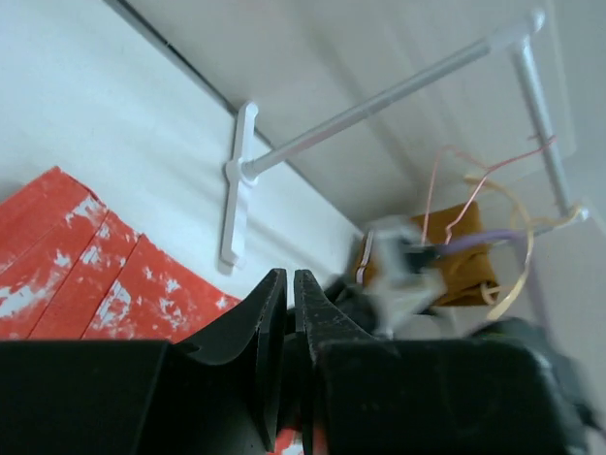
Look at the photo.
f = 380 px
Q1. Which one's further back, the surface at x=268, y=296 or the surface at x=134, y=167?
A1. the surface at x=134, y=167

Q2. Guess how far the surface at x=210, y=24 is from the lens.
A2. 0.636 m

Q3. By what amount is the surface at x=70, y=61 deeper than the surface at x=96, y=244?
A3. 0.103 m

